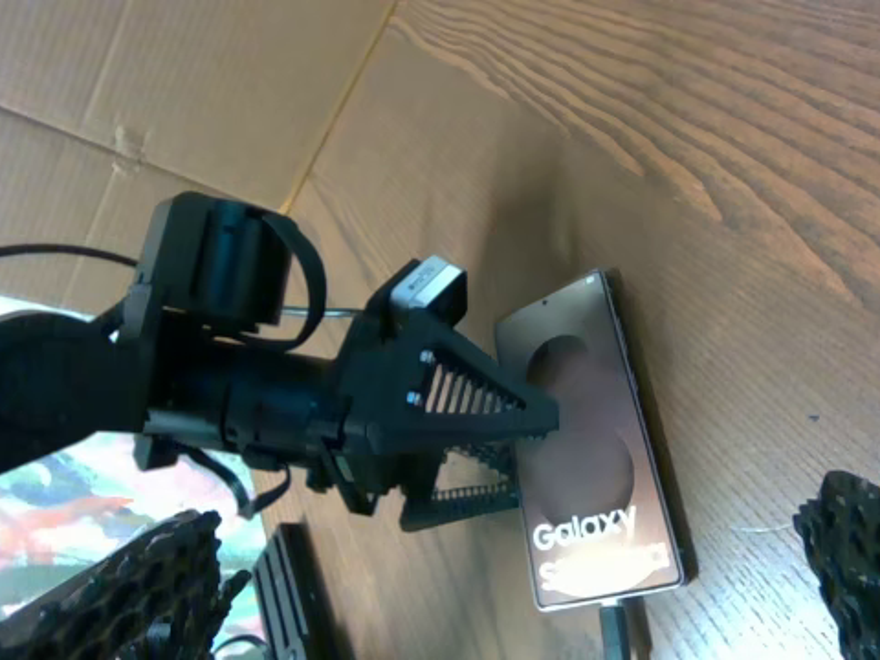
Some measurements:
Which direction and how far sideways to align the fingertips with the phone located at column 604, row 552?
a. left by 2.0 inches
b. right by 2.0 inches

b.

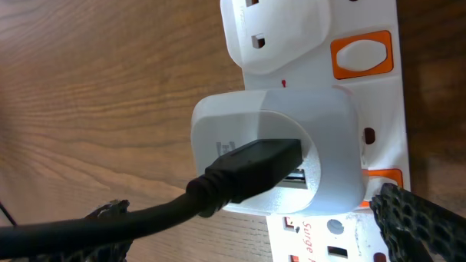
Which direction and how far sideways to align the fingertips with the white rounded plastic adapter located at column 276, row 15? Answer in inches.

right by 0.6 inches

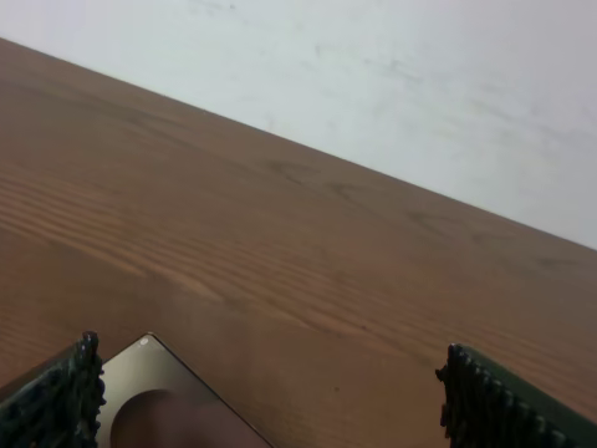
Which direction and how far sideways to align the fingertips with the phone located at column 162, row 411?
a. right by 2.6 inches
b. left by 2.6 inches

b.

